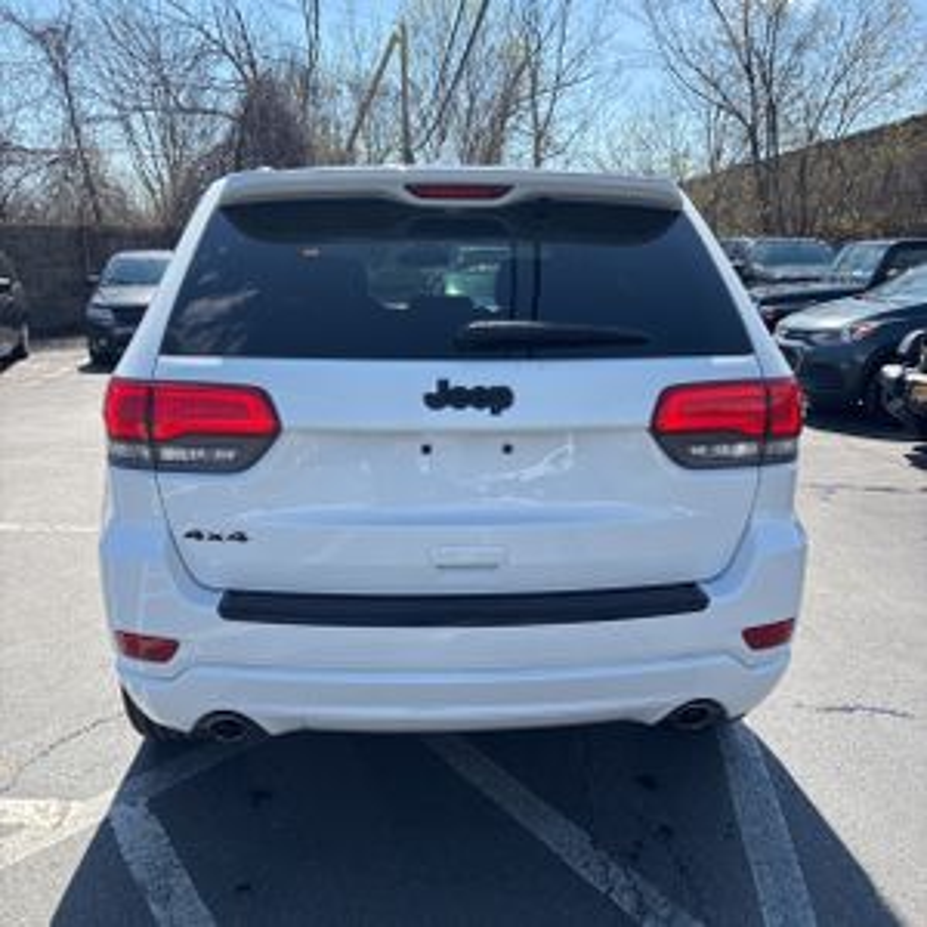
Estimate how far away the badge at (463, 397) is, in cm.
199.8
